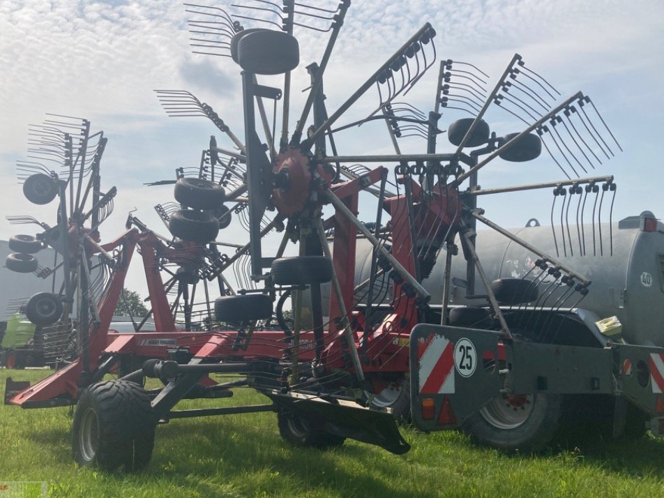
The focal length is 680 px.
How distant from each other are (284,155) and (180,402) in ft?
18.4

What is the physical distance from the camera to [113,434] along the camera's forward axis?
15.8 ft

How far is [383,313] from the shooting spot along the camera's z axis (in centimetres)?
587

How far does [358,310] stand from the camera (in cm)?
649

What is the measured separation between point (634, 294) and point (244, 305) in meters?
3.91

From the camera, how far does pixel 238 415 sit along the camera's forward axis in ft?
28.6

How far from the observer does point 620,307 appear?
6518 mm

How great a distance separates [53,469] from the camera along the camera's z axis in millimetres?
5030

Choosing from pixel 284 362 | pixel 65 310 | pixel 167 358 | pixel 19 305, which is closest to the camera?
pixel 284 362

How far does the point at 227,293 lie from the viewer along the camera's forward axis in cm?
706

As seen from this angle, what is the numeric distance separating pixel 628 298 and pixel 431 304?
2078 millimetres

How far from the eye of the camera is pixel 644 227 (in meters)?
6.80

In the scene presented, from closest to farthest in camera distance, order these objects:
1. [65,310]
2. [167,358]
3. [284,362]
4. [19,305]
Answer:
[284,362], [167,358], [65,310], [19,305]

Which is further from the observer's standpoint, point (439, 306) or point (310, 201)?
point (439, 306)

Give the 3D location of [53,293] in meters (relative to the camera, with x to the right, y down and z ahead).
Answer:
(-3.33, 0.54, 8.05)

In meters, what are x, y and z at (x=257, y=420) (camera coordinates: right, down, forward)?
(-0.91, 2.07, 8.15)

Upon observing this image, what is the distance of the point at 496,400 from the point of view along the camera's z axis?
6.86 m

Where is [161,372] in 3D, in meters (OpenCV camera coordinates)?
(-1.30, 0.94, 5.13)

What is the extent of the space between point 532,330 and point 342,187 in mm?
2676

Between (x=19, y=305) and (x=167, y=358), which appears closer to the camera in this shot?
(x=167, y=358)

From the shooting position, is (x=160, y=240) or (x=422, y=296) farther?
(x=160, y=240)

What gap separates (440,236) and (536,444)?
82.5 inches

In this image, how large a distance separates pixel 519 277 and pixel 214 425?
385 cm
